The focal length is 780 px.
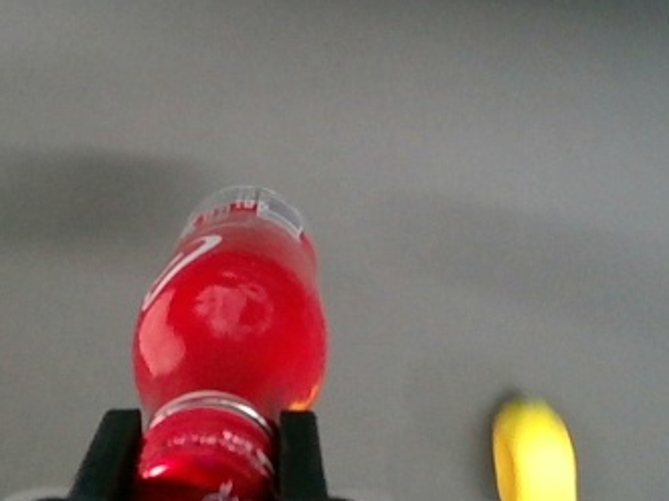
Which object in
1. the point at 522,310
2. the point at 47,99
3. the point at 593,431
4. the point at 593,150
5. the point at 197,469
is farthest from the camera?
the point at 593,431

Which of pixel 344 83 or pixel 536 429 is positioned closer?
pixel 344 83

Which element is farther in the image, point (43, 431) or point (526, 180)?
point (43, 431)

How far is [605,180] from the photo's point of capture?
0.484 metres

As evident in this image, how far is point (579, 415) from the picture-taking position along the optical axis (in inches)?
21.20

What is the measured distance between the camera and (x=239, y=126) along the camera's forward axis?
452mm

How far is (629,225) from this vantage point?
0.495 meters

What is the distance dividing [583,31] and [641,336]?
19.9 centimetres

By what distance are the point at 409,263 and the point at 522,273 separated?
0.071m

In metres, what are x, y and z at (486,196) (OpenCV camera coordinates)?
(0.090, -0.033, 0.481)

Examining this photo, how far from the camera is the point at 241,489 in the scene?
0.433 ft

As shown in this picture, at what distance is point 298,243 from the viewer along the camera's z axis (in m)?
0.230

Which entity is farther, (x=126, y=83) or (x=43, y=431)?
(x=43, y=431)

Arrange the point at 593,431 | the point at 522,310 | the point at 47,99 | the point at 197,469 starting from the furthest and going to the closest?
the point at 593,431, the point at 522,310, the point at 47,99, the point at 197,469

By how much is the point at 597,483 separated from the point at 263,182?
1.009 feet

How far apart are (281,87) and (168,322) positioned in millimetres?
291

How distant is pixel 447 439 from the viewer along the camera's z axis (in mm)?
537

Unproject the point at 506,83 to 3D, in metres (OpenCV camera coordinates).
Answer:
(0.098, -0.097, 0.458)

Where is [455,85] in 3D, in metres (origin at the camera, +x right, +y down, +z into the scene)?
(0.069, -0.096, 0.456)

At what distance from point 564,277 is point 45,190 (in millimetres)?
324

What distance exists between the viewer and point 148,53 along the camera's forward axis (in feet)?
1.420

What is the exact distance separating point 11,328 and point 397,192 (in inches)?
10.18

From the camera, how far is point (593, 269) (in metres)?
0.504
